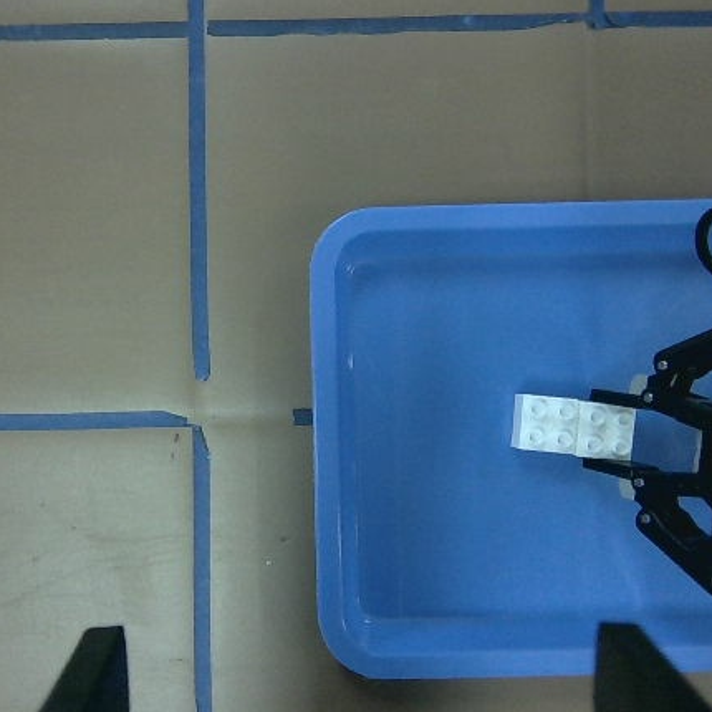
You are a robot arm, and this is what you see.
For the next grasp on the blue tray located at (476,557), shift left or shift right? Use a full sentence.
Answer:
With respect to the fingers, the blue tray is located on the right.
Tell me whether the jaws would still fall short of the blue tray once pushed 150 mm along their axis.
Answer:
yep
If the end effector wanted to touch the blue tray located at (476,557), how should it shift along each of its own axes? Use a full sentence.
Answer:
In the tool frame, the offset from the fingertips to the blue tray located at (476,557) is 87 mm to the right, 96 mm down and 292 mm forward.
